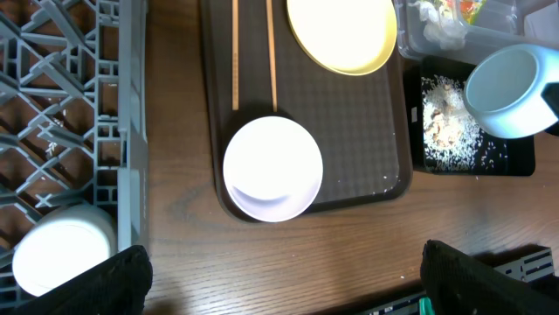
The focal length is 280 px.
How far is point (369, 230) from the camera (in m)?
0.419
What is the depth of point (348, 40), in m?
0.428
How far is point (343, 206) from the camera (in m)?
0.405
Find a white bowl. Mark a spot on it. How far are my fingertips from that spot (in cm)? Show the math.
Where the fingertips would meet: pixel (278, 258), depth: about 9.5 cm
White bowl: pixel (272, 160), depth: about 36.4 cm
Forward = object depth - fingertip depth = 36.4 - 9.5 = 26.9 cm
Right of the fingertips: about -1.0 cm
Down from the fingertips: about -3.0 cm
Total distance = sqrt(forward^2 + right^2 + down^2) = sqrt(26.9^2 + (-1.0)^2 + (-3.0)^2) = 27.1 cm
